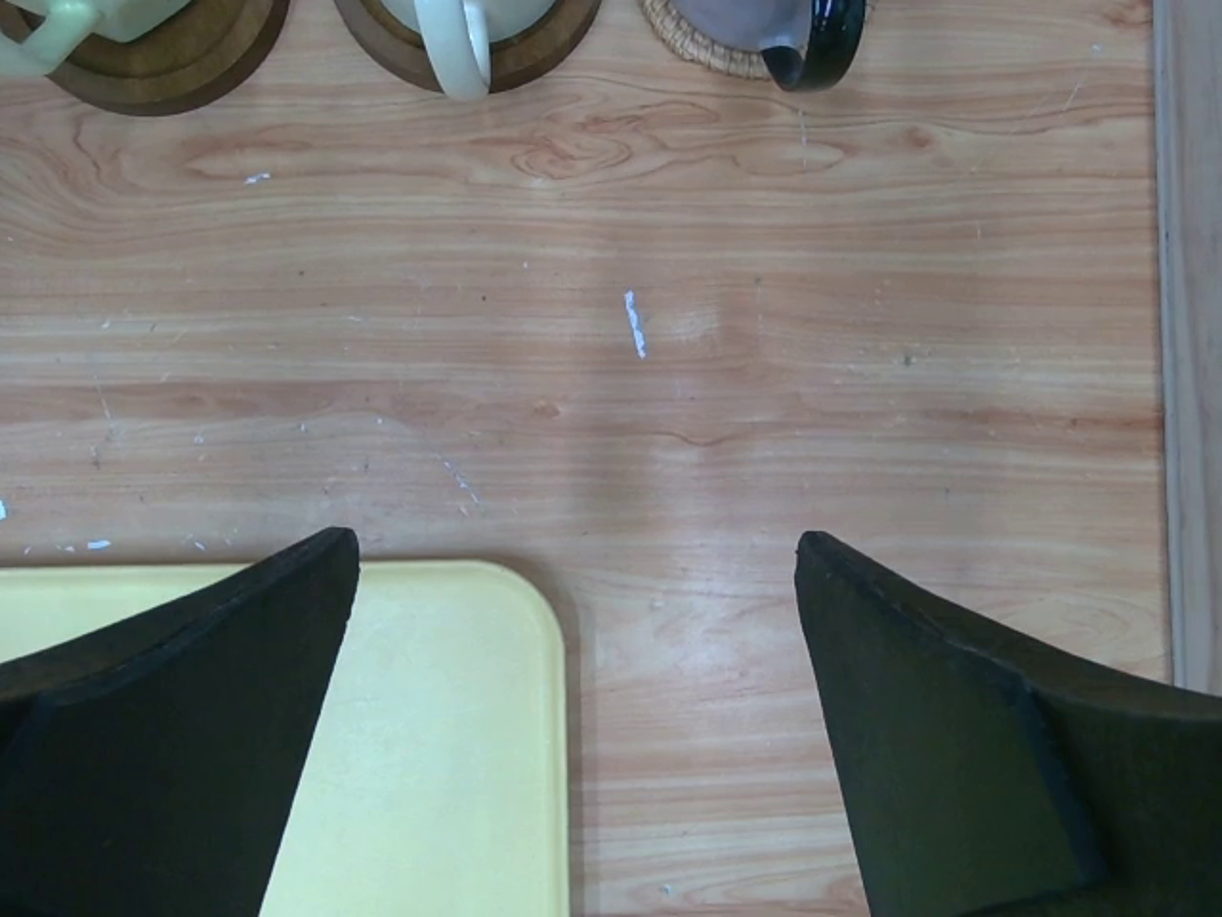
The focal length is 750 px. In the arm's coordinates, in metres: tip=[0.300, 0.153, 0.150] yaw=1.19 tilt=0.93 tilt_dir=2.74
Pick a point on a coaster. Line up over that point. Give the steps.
Coaster: pixel (205, 48)
Where the gripper would land: (578, 528)
Error right in the image ≈ -0.141 m
Error up in the image ≈ 0.180 m
Image right, in the arm's axes = (cos(yaw), sin(yaw)) = (cos(1.19), sin(1.19)) = (0.372, 0.928)
Image up, in the arm's axes = (-sin(yaw), cos(yaw)) = (-0.928, 0.372)
Move = error right × image right + error up × image up = -0.141 × (0.372, 0.928) + 0.180 × (-0.928, 0.372) = (-0.219, -0.064) m
Goal = tip + move = (0.300, 0.153) + (-0.219, -0.064) = (0.081, 0.089) m
Length of the move = √((-0.219)² + (-0.064)²) = 0.228 m
Already lined up (within 0.02 m)? 0.228 ≥ 0.02, so no
